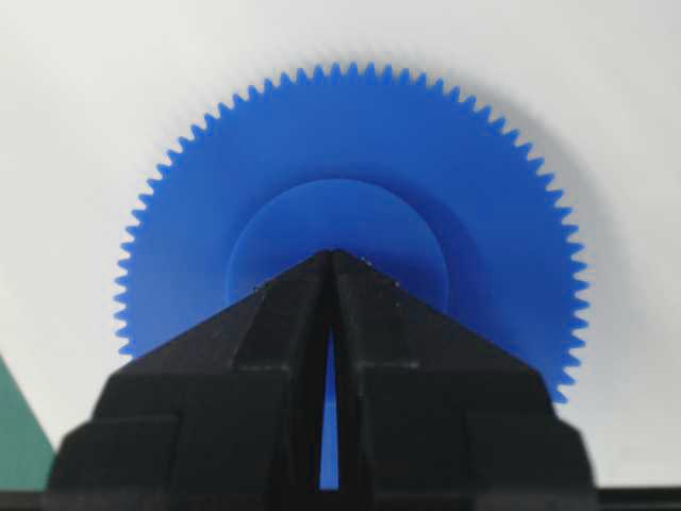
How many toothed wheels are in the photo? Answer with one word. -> One
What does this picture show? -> A dark gripper is over a blue gear with a raised round center on a white surface, with a bit of green at the lower left.
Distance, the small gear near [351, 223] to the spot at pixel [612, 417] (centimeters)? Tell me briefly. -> 8.6 centimeters or so.
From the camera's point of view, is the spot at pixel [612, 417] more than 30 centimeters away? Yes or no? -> No.
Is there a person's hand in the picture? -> No, there isn't.
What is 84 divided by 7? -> It is 12.
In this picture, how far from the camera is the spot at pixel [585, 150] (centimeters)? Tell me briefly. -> Around 18.2 centimeters.
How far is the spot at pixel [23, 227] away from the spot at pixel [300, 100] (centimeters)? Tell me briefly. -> Around 9.1 centimeters.
